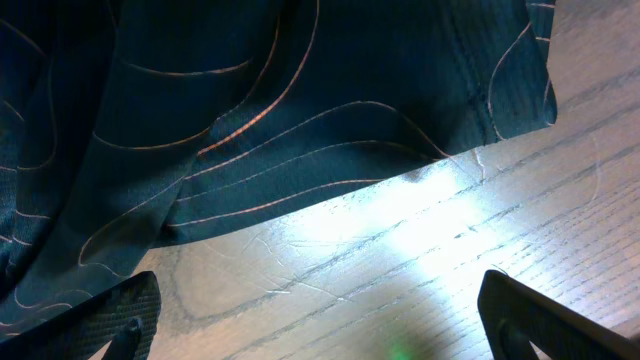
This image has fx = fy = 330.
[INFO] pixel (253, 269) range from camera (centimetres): 13.4
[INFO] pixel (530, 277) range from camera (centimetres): 14.3
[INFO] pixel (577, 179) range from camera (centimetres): 11.9
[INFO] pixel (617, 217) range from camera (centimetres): 12.9
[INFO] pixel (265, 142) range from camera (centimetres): 9.5
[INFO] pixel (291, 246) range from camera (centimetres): 12.9
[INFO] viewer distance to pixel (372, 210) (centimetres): 12.2
